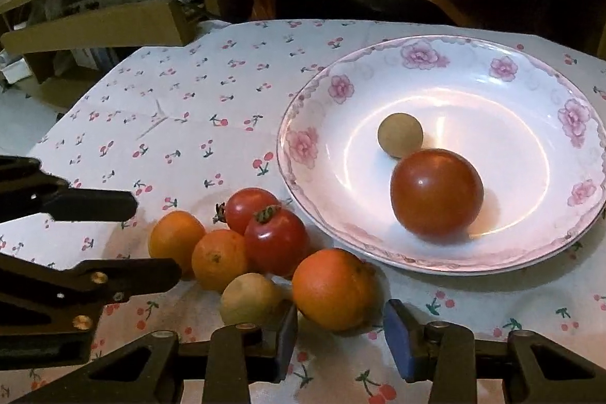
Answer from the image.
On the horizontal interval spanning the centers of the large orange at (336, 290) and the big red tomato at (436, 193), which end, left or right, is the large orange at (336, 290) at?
left
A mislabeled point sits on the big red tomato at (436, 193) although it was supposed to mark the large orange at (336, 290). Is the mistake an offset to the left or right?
right
